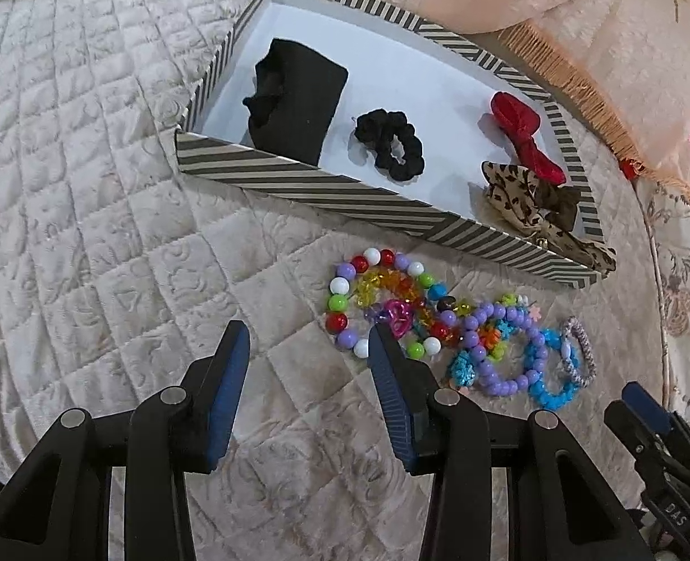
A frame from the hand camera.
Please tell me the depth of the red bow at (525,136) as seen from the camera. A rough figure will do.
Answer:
Maybe 0.26 meters.
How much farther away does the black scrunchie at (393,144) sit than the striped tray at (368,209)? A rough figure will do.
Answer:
0.04 meters more distance.
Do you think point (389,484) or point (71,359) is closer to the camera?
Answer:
I'd say point (71,359).
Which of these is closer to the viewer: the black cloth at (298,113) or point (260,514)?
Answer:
I'd say point (260,514).
